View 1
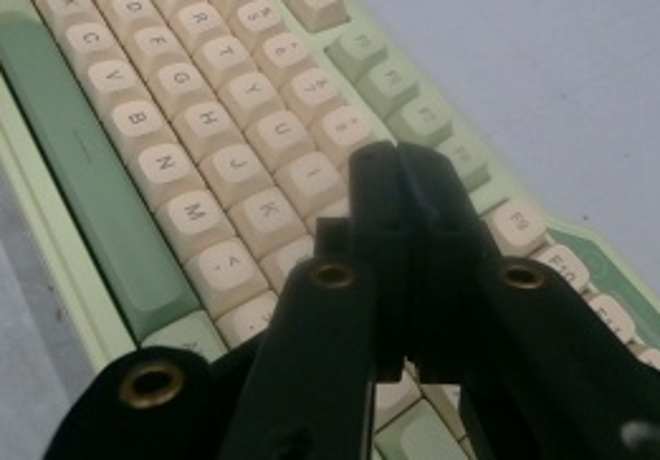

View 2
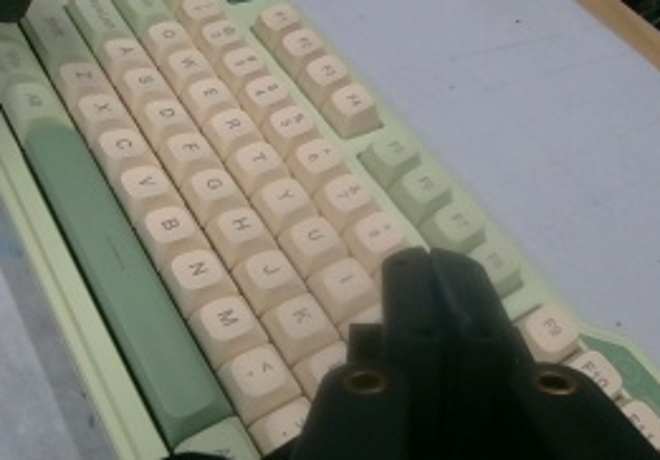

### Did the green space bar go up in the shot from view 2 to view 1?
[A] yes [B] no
A

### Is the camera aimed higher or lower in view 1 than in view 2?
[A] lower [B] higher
A

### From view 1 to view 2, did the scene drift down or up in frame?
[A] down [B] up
A

